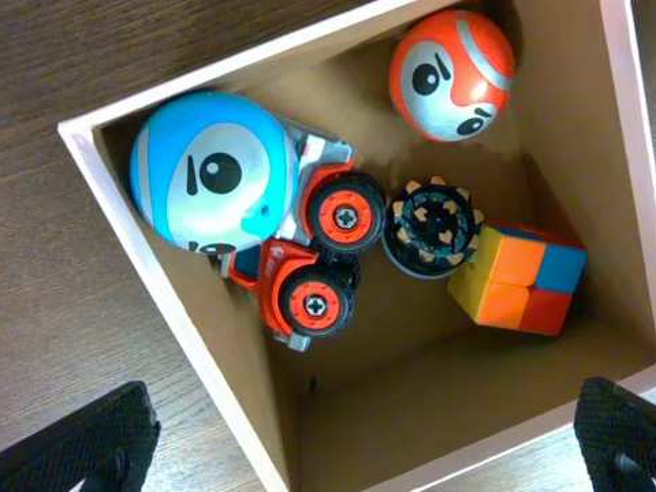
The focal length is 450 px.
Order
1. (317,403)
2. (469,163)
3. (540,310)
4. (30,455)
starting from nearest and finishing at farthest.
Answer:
(30,455) < (540,310) < (469,163) < (317,403)

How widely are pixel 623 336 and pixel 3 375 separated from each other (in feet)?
1.133

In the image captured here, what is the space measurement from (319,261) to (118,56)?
0.478 ft

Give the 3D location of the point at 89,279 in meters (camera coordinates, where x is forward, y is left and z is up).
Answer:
(0.262, 0.133, -0.019)

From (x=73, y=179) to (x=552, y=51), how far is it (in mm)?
245

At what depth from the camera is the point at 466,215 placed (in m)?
0.232

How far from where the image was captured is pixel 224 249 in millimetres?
165

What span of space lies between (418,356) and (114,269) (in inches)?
7.36

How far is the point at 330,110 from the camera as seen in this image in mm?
242

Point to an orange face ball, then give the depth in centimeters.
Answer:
(451, 74), 18.6 centimeters

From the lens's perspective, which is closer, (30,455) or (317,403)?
(30,455)

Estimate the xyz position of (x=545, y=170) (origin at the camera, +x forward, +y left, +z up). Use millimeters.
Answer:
(232, -120, 42)

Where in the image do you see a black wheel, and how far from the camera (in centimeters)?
(433, 227), 23.0 centimeters

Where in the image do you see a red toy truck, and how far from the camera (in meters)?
(316, 260), 0.206 meters

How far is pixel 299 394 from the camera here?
28.6cm

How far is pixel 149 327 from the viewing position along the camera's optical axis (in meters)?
0.272

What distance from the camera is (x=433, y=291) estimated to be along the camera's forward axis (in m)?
0.274

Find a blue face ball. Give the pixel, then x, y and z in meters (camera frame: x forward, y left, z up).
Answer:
(212, 170), at (0.147, 0.037, 0.024)

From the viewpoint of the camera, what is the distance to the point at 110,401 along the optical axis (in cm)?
8.6

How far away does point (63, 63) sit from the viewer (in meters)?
0.232

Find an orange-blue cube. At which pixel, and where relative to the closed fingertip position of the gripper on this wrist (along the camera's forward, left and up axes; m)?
(520,279), offset (0.127, -0.091, 0.017)

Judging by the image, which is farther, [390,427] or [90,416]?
[390,427]
